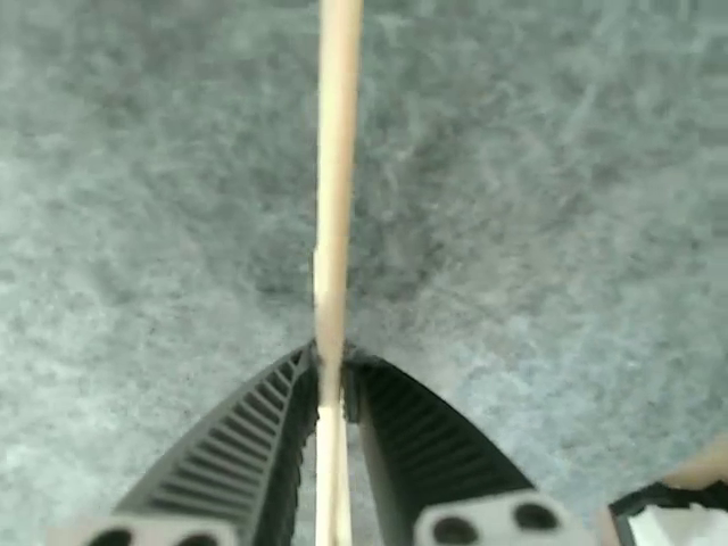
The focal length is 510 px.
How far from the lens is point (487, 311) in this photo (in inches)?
5.27

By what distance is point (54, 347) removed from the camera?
0.14 metres

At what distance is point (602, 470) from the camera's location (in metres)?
0.16

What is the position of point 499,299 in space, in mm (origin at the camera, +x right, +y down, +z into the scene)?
(36, 7, 132)

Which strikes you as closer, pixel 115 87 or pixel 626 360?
pixel 115 87

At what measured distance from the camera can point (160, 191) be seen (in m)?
0.12

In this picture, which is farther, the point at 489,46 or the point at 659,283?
the point at 659,283

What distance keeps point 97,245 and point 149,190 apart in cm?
2.0

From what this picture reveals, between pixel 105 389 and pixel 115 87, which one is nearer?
pixel 115 87

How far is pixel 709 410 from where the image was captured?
15.1 centimetres

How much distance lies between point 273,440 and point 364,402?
0.079 feet

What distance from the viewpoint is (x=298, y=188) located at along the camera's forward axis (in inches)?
4.63

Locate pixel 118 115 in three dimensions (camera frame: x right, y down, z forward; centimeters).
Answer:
(-5.2, -3.4, 10.9)

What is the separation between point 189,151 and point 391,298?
59 mm

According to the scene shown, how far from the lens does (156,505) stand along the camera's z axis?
0.258 ft

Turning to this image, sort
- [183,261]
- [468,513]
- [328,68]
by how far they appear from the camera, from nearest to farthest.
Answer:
[468,513] → [328,68] → [183,261]

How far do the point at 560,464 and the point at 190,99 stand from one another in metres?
0.15

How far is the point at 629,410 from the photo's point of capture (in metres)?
0.15

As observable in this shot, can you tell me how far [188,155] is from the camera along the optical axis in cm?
11.4

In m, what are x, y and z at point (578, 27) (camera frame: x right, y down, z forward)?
(0.043, -0.049, 0.103)

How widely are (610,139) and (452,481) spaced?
0.08 m

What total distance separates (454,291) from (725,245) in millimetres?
66

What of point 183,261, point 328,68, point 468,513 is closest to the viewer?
point 468,513
